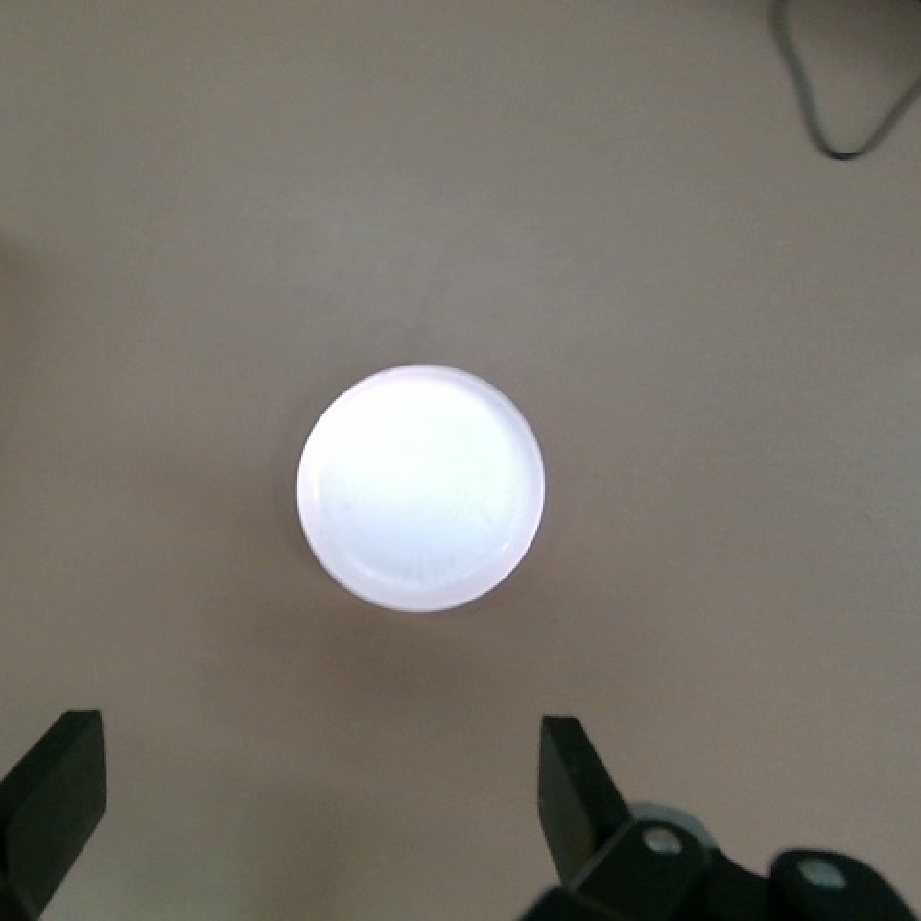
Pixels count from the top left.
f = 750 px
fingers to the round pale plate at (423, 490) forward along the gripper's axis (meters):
0.413
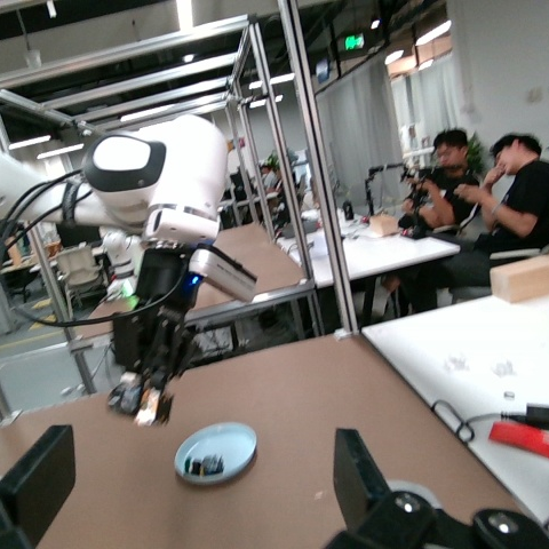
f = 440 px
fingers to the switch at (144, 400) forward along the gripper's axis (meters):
0.337
